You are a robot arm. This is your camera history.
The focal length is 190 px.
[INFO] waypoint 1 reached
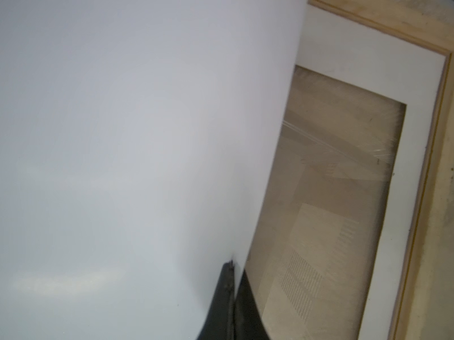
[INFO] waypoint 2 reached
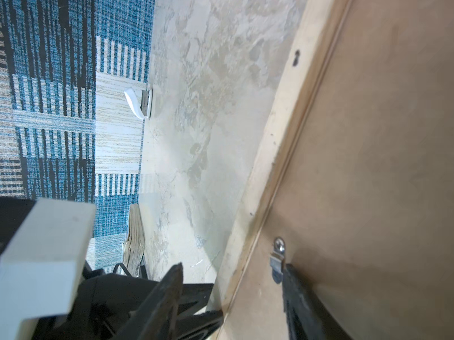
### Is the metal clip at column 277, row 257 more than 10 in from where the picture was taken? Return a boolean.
false

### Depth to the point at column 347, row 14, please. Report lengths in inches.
3.0 in

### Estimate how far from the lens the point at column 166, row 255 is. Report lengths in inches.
12.6 in

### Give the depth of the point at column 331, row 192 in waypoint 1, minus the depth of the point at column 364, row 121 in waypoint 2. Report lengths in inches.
3.6 in

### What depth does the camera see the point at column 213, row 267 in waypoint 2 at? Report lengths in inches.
7.4 in

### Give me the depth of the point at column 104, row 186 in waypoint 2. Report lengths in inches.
22.7 in

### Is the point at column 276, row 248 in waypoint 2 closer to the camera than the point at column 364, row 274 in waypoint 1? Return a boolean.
true

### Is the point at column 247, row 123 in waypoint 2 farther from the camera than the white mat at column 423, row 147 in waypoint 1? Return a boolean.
false

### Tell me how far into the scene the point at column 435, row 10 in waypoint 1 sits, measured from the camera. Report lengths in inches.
7.0 in

